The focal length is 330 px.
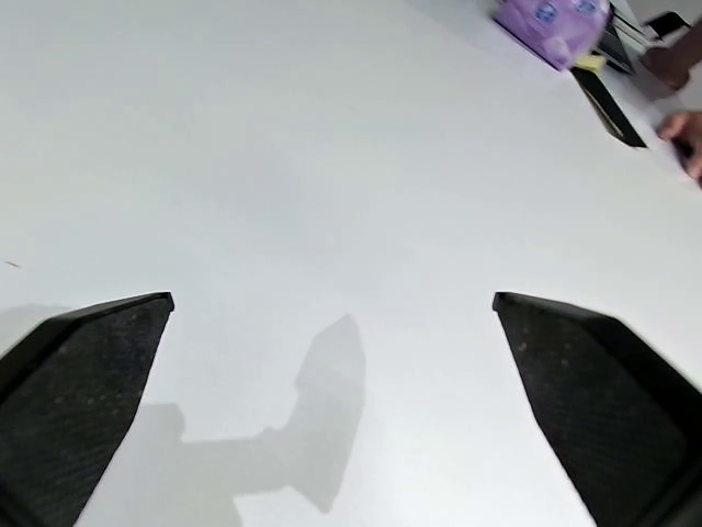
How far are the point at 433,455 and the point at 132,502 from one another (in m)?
0.10

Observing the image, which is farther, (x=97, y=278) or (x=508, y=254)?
(x=508, y=254)

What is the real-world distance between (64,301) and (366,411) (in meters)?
0.12

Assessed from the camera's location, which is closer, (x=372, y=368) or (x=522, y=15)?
(x=372, y=368)

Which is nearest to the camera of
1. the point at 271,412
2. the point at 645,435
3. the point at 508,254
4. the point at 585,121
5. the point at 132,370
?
the point at 645,435

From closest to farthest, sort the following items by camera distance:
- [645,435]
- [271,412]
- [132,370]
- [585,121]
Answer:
1. [645,435]
2. [132,370]
3. [271,412]
4. [585,121]

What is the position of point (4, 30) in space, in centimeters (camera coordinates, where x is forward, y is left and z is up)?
(16.4, 17.5, 13.2)

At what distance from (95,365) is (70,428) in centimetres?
1.3

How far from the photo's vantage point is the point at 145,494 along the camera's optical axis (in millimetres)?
97

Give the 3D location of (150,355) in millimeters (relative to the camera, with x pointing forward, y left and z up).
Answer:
(90, 51, -19)

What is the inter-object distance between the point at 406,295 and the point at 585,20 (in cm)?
46.9

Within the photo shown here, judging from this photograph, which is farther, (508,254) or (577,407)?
(508,254)

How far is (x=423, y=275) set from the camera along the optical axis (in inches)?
7.02

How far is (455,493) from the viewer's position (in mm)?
129

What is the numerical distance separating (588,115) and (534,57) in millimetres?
113

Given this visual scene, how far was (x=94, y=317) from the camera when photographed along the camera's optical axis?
0.230 ft

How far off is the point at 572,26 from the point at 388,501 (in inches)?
21.45

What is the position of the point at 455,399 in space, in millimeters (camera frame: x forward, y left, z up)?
(149, -51, -52)

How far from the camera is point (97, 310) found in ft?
0.24

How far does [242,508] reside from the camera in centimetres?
10.4

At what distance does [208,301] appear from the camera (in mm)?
134

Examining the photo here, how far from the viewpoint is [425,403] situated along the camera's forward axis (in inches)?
5.63

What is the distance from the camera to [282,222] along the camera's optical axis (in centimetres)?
16.4
